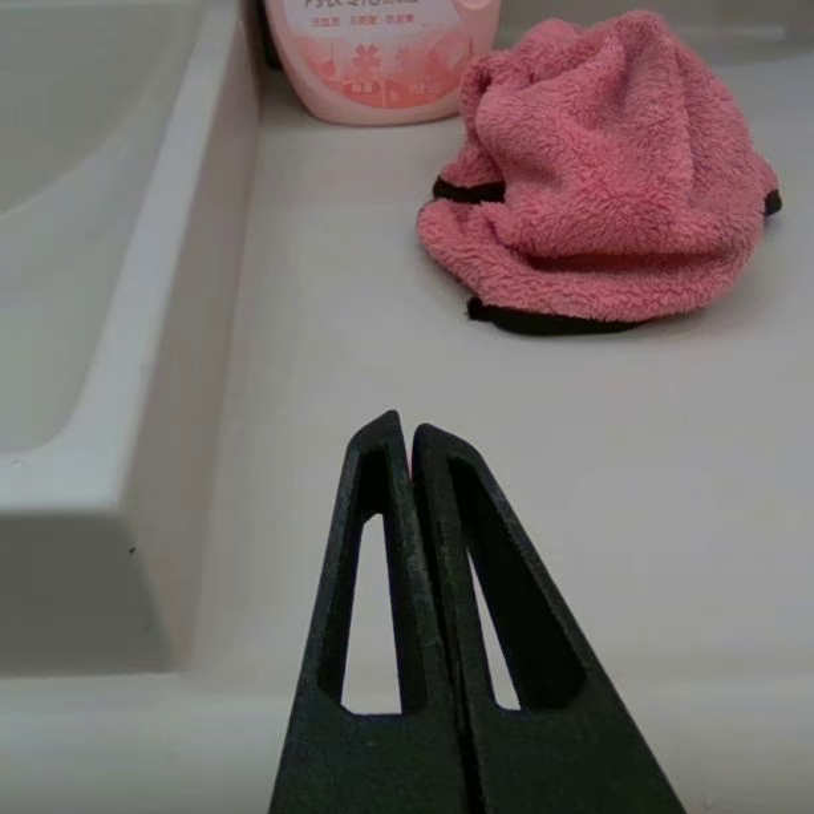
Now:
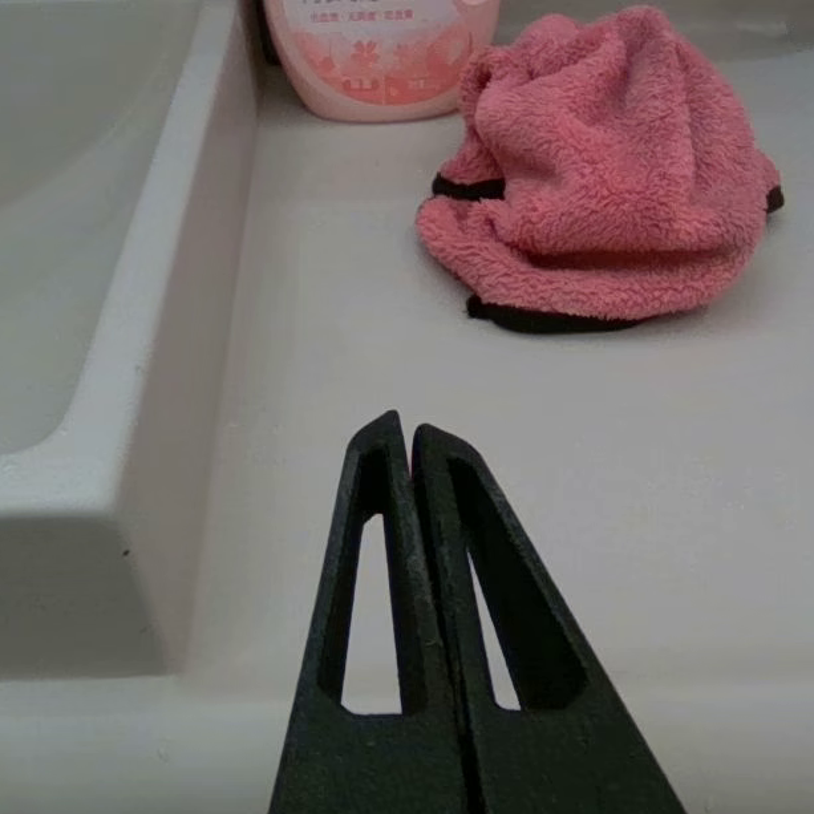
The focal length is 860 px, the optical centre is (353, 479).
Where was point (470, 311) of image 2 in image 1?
[471, 313]
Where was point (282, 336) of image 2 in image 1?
[284, 337]
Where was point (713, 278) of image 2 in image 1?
[712, 280]
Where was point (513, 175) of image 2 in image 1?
[513, 179]
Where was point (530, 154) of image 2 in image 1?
[530, 158]
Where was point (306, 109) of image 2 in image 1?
[307, 113]
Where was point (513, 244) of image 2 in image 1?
[513, 247]
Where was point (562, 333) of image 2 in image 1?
[562, 335]
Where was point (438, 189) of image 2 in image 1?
[439, 192]
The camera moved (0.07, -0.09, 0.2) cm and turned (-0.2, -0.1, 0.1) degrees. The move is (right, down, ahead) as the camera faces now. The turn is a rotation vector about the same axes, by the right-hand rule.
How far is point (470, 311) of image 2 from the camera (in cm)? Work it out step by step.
In image 1: (471, 313)
Lens distortion: small
With the camera's turn undone = (471, 313) rotated by (0.2, 0.1, -0.1) degrees = (472, 310)
Disparity in x = 472 - 470 = 2 px, too small to triangulate
Estimated depth: about 30.4 cm
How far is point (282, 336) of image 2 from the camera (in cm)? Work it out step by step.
In image 1: (284, 337)
Lens distortion: small
With the camera's turn undone = (284, 337) rotated by (0.2, 0.1, -0.1) degrees = (285, 334)
Disparity in x = 285 - 282 = 3 px, too small to triangulate
Estimated depth: about 30.3 cm
